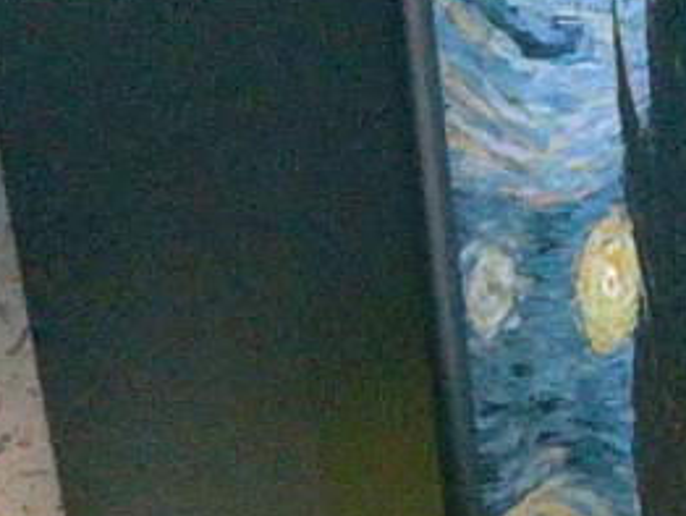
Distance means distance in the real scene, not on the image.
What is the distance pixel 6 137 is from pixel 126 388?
0.113 ft

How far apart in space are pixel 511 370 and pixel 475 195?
1.4 cm

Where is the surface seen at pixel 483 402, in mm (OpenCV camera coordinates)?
(10, 10, 75)

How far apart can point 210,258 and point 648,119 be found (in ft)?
0.131

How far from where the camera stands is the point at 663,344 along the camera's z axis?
91mm

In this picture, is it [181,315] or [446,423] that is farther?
[181,315]

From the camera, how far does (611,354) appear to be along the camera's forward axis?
8.6 cm

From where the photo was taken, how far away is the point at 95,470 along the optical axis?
0.123 metres

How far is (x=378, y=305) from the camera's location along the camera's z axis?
75 mm

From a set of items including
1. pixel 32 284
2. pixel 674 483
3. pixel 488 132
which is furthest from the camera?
pixel 32 284

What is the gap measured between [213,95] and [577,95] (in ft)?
0.098

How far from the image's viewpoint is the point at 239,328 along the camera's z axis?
0.091 meters

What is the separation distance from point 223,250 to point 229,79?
15 millimetres

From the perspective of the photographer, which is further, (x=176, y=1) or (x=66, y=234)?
(x=66, y=234)

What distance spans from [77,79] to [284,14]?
36mm

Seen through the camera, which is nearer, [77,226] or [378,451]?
[378,451]

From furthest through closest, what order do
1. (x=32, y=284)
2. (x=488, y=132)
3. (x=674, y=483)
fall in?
(x=32, y=284) > (x=674, y=483) > (x=488, y=132)

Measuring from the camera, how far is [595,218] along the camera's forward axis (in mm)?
83

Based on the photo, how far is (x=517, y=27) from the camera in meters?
0.075

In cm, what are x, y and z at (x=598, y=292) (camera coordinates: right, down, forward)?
(2.1, 0.3, 8.4)

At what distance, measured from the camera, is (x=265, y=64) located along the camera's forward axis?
0.259ft

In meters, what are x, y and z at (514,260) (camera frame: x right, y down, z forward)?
(0.013, 0.000, 0.076)

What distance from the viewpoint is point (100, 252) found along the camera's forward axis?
0.108m
